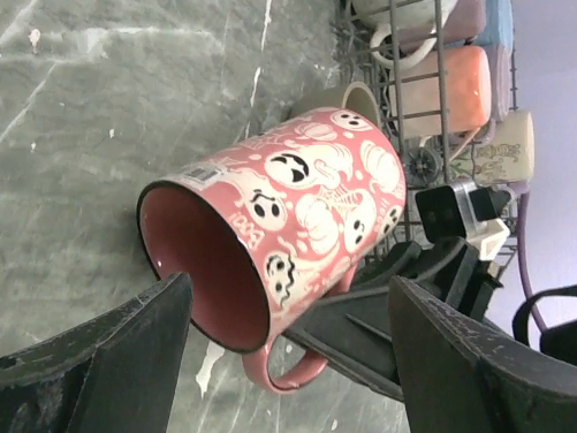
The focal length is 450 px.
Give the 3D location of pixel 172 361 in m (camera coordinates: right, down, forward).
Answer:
(-0.033, 0.041, 0.127)

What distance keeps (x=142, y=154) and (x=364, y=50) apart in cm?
27.8

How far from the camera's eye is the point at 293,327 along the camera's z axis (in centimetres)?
23.0

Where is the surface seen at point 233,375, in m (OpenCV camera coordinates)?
(-0.035, 0.100, 0.280)

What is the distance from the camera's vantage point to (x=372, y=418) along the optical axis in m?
0.451

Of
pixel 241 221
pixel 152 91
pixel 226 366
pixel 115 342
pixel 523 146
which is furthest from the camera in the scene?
pixel 523 146

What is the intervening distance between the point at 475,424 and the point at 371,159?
6.22 inches

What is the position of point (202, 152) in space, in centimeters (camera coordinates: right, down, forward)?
(-5.0, -3.7, 26.3)

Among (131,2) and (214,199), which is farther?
(131,2)

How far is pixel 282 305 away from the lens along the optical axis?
0.179 m

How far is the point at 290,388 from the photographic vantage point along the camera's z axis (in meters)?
0.228

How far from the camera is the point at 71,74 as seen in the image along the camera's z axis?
0.199m

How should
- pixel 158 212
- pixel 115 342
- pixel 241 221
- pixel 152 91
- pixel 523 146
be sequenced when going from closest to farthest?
pixel 115 342 < pixel 241 221 < pixel 158 212 < pixel 152 91 < pixel 523 146

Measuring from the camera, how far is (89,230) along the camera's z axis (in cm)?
20.4

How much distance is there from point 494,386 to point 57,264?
177 millimetres

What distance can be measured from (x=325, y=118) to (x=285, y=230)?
3.16 inches

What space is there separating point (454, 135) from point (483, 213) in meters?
0.214

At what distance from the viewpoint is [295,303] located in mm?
187

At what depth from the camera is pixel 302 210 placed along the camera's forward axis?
186 millimetres

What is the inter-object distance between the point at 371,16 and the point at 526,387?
0.396 metres

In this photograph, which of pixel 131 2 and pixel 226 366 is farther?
pixel 226 366

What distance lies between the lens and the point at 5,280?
0.174 meters

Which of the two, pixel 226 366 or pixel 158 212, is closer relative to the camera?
pixel 158 212
